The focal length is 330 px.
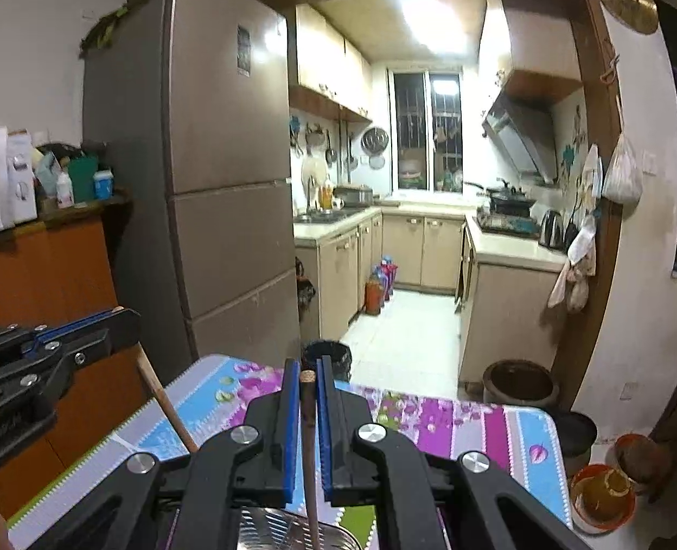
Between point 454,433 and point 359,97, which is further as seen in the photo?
point 359,97

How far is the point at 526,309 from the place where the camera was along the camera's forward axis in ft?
4.713

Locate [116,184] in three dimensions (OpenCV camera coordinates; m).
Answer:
(-0.702, -0.304, 0.870)

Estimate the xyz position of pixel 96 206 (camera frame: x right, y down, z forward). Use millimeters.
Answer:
(-659, -198, 726)

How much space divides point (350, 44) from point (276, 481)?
123.07 inches

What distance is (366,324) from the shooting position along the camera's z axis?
8.447ft

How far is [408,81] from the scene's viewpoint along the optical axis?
306.4cm

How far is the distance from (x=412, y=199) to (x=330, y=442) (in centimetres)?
340.7

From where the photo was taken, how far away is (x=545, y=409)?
1.151 meters

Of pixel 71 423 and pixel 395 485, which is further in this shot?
pixel 71 423

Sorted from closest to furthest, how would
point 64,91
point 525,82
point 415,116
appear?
point 64,91 → point 525,82 → point 415,116

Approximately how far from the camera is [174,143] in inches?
28.61

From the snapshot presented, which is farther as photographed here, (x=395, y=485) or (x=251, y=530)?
(x=251, y=530)

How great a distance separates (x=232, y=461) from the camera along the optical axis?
0.064 metres

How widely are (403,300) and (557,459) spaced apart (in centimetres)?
261.5

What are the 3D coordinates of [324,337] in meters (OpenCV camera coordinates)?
(-0.084, 0.374, 1.971)

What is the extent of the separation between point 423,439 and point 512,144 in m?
2.350

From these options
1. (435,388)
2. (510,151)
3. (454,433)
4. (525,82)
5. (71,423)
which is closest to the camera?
(454,433)

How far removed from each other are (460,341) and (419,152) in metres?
2.049

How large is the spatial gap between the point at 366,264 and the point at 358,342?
2.167ft

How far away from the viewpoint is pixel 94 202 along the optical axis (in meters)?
0.721

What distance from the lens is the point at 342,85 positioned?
7.579 feet

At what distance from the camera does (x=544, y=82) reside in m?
1.216
